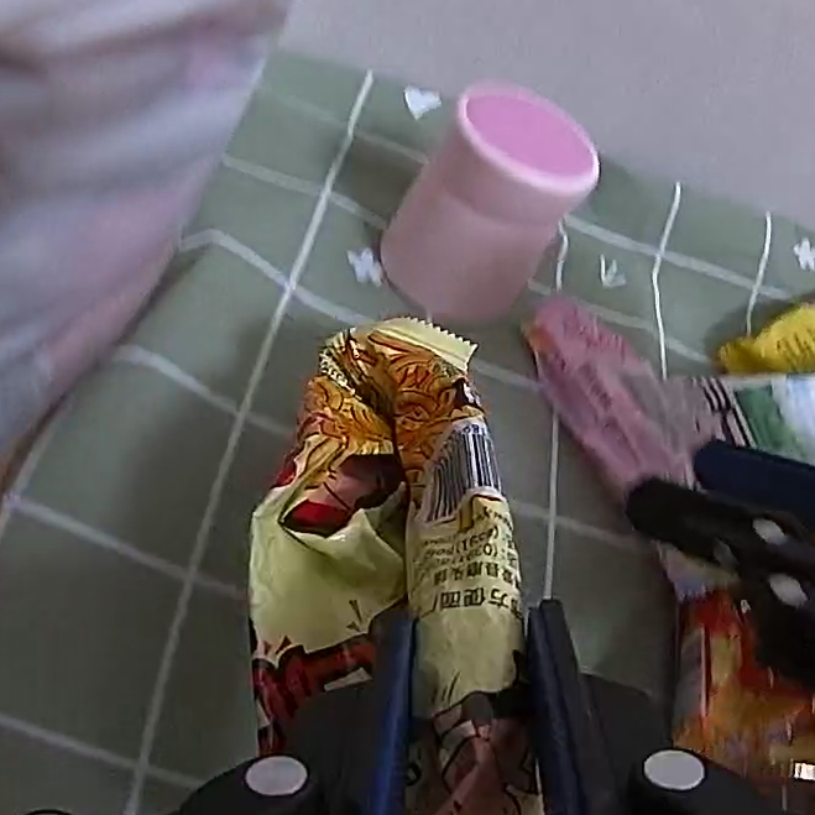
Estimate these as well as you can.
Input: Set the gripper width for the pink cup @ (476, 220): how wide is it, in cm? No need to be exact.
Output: ~5cm.
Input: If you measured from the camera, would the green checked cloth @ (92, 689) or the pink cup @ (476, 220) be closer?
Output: The green checked cloth.
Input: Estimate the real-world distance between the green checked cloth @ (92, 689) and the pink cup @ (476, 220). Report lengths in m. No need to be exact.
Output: ~0.17m.
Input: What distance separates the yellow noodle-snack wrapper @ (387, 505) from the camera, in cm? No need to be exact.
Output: ~14cm.
